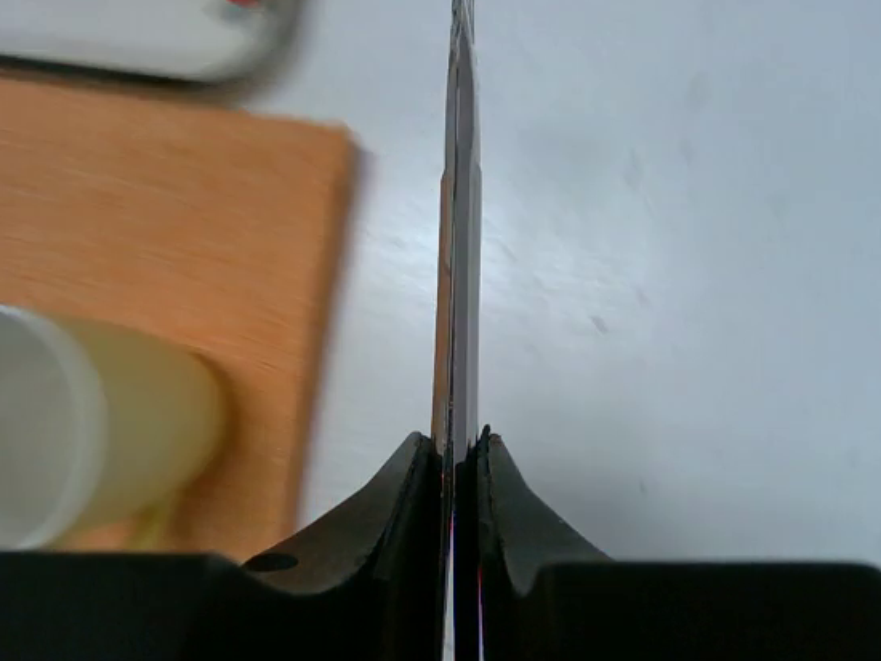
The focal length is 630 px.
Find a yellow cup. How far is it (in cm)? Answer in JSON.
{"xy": [95, 416], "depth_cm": 18.9}
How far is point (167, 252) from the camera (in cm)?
28.7
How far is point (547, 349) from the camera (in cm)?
27.7
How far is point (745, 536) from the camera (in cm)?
26.8
